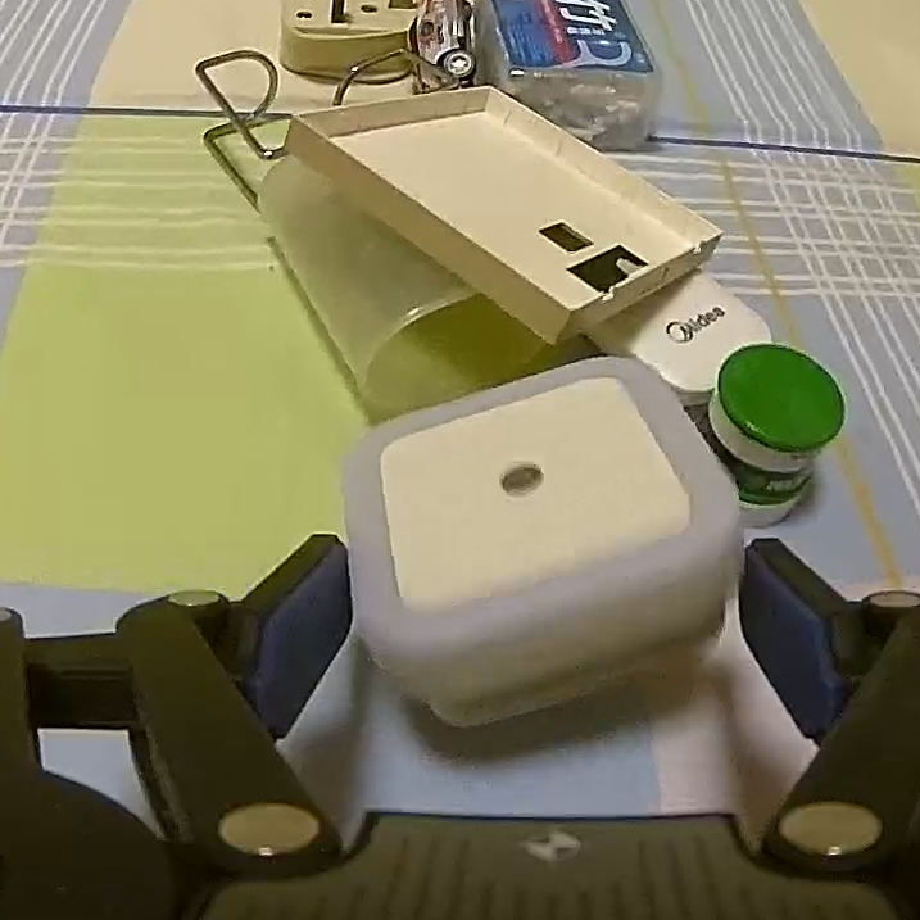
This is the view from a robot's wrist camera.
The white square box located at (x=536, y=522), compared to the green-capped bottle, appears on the left side in the image.
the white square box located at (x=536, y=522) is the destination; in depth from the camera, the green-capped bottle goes closer
